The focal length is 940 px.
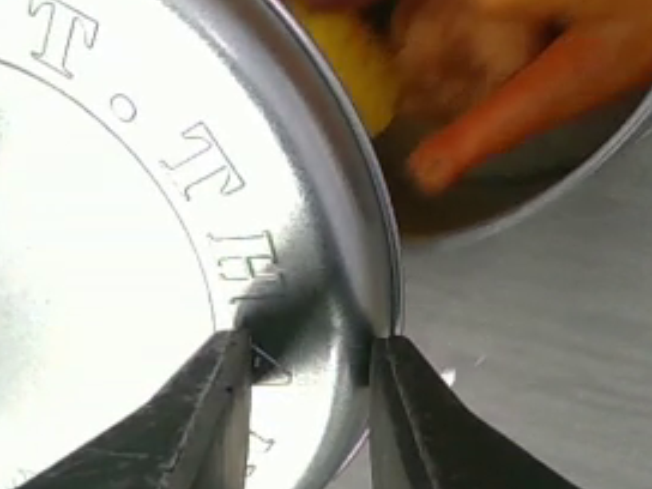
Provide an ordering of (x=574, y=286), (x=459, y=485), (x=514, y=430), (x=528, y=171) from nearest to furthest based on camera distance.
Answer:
(x=459, y=485), (x=528, y=171), (x=574, y=286), (x=514, y=430)

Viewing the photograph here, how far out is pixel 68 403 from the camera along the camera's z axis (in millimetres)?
172

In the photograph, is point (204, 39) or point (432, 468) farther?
point (204, 39)

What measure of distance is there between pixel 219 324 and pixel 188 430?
5.0 cm

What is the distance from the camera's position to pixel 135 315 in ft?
0.513

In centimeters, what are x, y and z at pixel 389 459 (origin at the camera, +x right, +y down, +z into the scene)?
(0.7, 2.4, 10.4)

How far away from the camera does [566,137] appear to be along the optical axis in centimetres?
19.9

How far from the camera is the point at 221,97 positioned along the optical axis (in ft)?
0.431

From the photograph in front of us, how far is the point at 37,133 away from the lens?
147 millimetres

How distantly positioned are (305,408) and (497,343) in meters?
0.101

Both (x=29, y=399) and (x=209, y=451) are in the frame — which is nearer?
(x=209, y=451)

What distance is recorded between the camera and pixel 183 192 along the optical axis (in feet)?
0.463

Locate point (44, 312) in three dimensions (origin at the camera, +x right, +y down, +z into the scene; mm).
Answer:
(-49, 12, 164)

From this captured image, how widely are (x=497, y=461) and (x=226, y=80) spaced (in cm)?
6.5

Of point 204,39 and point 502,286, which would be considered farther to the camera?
point 502,286

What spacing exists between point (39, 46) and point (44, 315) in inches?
1.95

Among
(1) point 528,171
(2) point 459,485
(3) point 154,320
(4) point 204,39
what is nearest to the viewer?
(2) point 459,485

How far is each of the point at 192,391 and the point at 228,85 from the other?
1.69 inches

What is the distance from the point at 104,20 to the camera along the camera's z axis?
0.435 ft

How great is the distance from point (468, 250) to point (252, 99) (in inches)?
4.67

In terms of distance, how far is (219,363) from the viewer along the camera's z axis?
4.97 inches

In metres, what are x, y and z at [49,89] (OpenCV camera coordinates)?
(-0.042, -0.023, 0.142)

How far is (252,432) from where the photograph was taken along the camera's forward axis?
0.158 meters
